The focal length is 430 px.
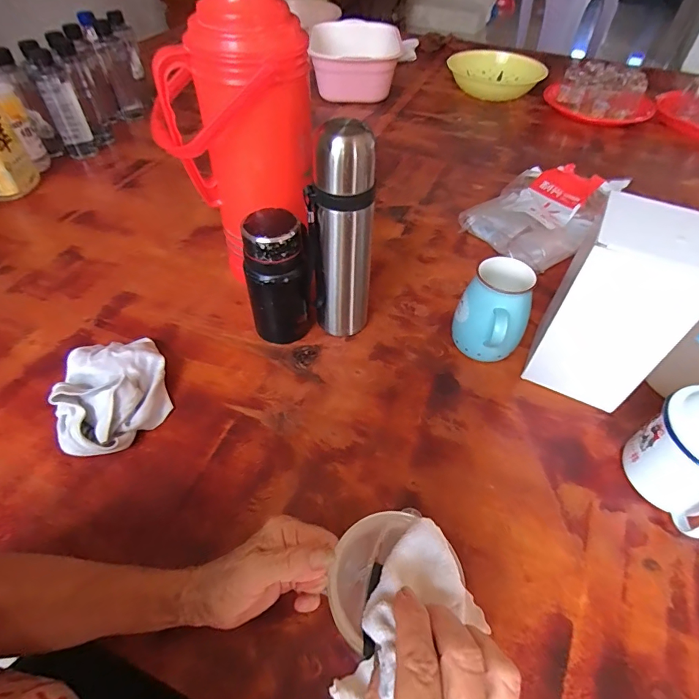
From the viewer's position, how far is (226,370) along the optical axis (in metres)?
0.52

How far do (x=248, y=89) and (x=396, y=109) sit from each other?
77.7 centimetres

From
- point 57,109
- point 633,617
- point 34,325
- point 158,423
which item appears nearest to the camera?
point 633,617

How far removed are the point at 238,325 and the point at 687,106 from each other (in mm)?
1274

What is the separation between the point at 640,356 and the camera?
427 millimetres

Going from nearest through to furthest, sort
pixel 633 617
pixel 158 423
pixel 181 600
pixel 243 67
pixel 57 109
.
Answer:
pixel 181 600
pixel 633 617
pixel 243 67
pixel 158 423
pixel 57 109

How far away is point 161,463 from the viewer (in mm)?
443

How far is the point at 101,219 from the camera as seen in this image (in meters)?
0.72

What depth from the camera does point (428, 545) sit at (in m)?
0.27

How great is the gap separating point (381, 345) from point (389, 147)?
571 millimetres

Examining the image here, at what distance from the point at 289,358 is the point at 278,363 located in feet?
0.05

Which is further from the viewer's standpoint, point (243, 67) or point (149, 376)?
point (149, 376)

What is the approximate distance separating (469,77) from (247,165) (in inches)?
37.18

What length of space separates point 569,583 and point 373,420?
23.4 cm

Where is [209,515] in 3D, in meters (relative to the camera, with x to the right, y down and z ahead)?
(-0.134, 0.159, 0.410)

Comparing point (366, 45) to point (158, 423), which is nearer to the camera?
point (158, 423)

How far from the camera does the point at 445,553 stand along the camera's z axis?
266mm

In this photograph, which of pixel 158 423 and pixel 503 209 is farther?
pixel 503 209

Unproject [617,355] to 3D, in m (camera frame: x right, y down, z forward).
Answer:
(0.276, 0.007, 0.440)

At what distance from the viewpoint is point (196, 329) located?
1.863 ft

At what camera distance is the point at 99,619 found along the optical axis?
0.982 feet

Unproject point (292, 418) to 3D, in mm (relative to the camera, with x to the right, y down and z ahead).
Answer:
(-64, 77, 477)

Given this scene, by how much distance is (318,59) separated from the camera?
103.6cm
